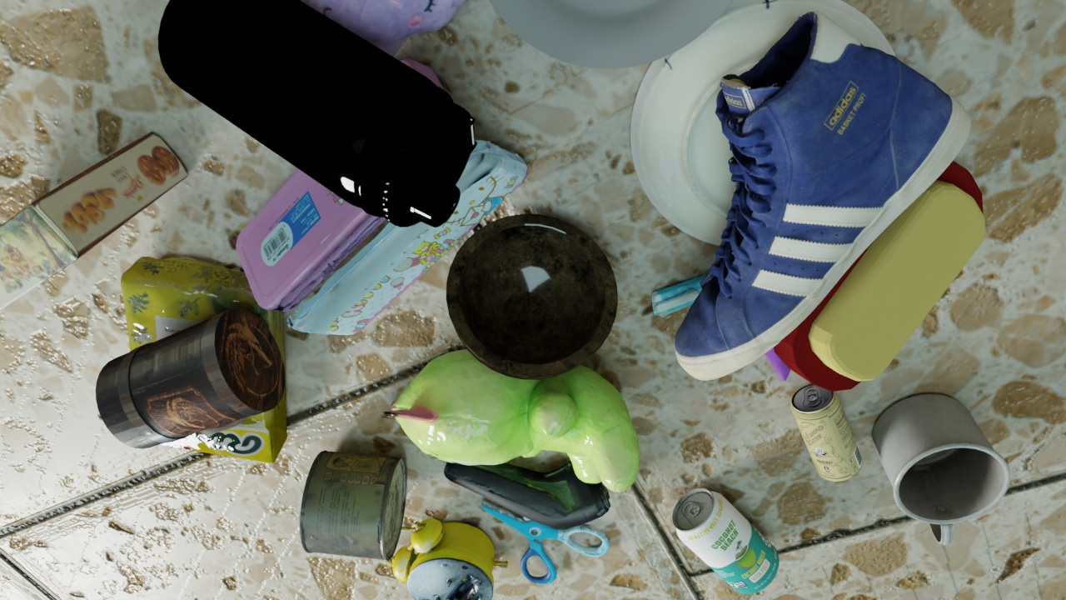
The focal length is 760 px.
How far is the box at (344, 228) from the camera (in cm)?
56.5
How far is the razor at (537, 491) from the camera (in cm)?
68.8
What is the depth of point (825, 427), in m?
0.61
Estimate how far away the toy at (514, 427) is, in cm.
60.5
